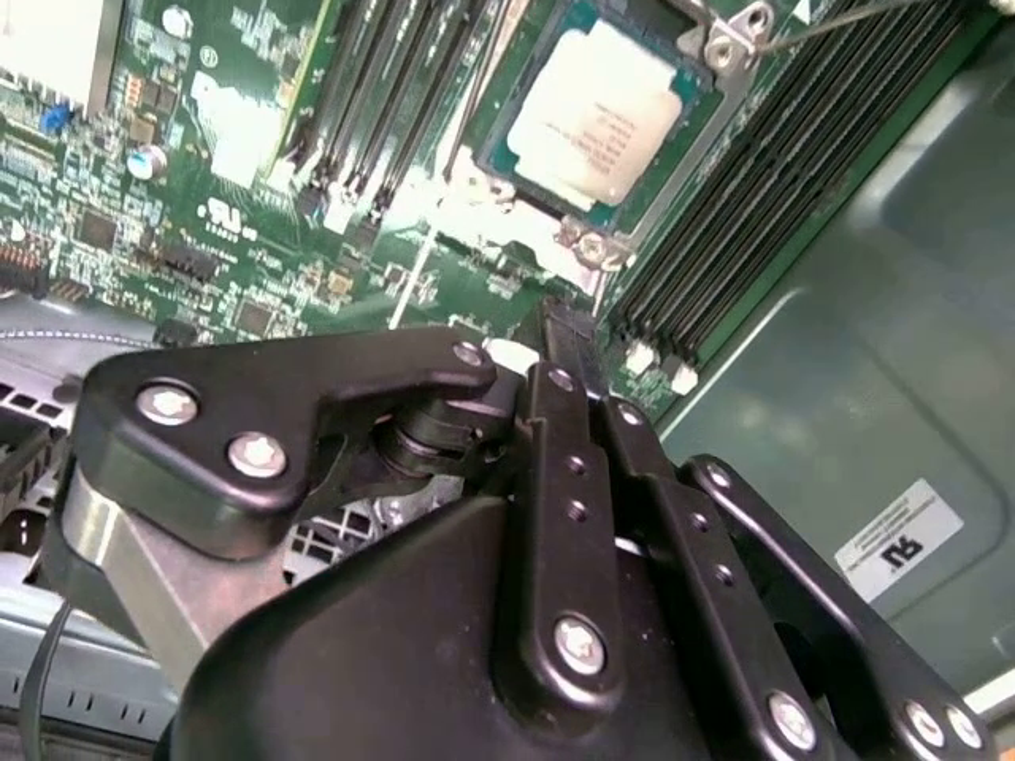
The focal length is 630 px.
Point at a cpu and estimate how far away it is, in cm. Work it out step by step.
Pixel: (606, 119)
Edge pixels: (535, 81), (656, 153)
Span in the image = √((656 − 535)² + (153 − 81)²) = 141 px
Real span ≈ 4.3 cm
Distance from the camera = focal length × real span ÷ span in the image = 630 × 4.3 ÷ 141 = 19.2 cm
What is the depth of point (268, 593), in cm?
6.9
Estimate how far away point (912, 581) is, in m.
0.141
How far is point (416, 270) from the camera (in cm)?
22.5
